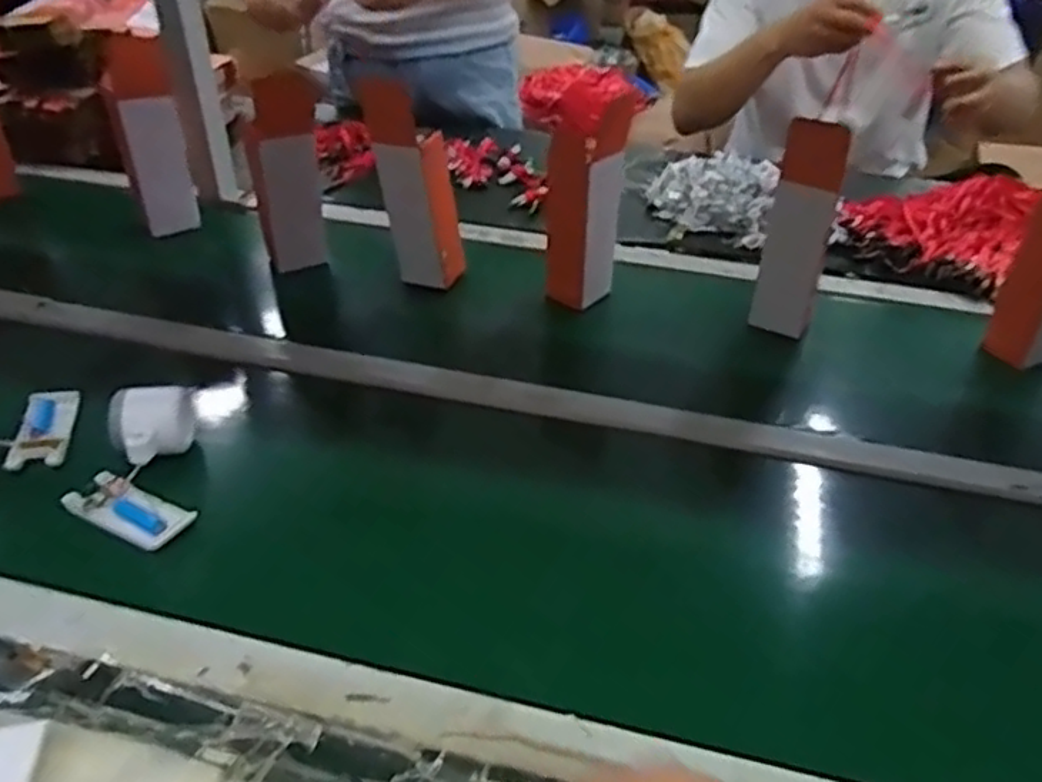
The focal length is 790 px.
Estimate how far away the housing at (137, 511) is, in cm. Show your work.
Opposite edges: (73, 490), (174, 538)
True size ≈ 8.8 cm
Size in the image = sqrt((174 - 73)^2 + (538 - 490)^2) = 112 px
Distance = focal length * true size / size in the image = 790 * 8.8 / 112 = 62.1 cm
